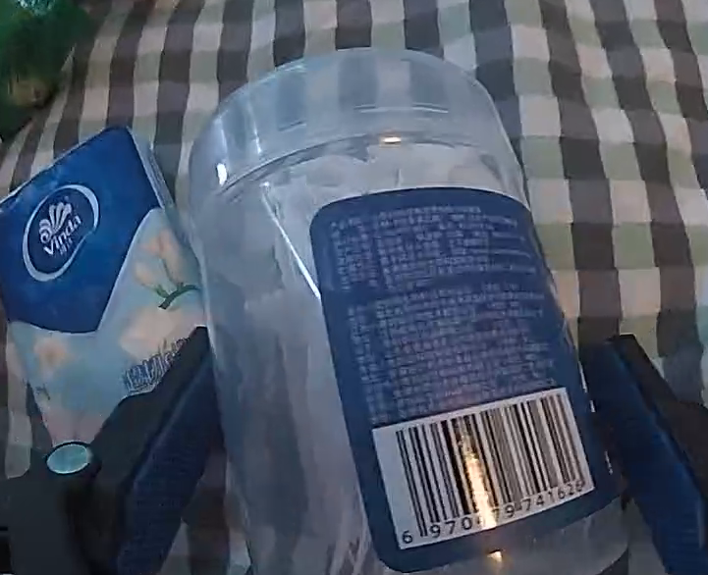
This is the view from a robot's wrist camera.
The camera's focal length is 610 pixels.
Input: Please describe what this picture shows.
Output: A clear plastic container with a printed label and barcode is positioned between the dark jaws of a gripper, with a Vinda tissue pack beside it on a checked cloth.
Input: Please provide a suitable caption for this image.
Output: A gripper is positioned around a transparent container on a checked cloth.
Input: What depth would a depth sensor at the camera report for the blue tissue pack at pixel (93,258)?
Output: 4.9 inches
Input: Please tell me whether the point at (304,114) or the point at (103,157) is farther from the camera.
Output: The point at (103,157)
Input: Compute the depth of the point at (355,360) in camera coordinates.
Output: 3.4 inches
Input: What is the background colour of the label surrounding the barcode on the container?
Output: The label is dark blue.
